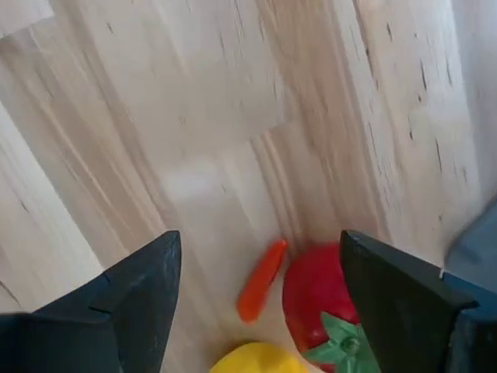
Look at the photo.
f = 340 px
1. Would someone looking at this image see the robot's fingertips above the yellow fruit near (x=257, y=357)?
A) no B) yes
B) yes
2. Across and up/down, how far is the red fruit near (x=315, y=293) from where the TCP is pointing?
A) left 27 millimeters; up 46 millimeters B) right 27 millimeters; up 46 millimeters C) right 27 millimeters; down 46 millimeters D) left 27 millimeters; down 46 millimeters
C) right 27 millimeters; down 46 millimeters
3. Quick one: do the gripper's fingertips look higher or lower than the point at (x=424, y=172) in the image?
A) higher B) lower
B) lower
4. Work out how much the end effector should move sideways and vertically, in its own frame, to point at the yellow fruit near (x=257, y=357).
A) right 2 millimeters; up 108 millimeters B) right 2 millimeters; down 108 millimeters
B) right 2 millimeters; down 108 millimeters
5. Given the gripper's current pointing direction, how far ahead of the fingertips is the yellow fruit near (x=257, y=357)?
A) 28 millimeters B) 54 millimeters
B) 54 millimeters
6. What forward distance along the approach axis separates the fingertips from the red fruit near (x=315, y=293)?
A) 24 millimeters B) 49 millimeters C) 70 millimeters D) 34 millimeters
D) 34 millimeters
